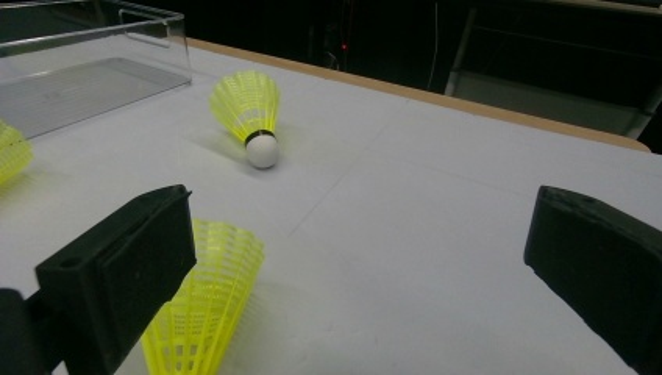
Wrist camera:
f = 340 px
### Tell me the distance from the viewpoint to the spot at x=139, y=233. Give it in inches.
Approximately 2.6 in.

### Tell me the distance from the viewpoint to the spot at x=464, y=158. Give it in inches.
Approximately 12.5 in.

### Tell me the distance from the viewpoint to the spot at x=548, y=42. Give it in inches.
Approximately 50.7 in.

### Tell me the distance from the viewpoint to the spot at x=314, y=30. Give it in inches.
Approximately 58.6 in.

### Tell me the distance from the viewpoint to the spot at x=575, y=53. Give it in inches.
Approximately 50.1 in.

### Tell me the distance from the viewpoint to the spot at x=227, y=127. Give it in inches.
Approximately 11.4 in.

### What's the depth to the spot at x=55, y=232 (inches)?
8.1 in or so.

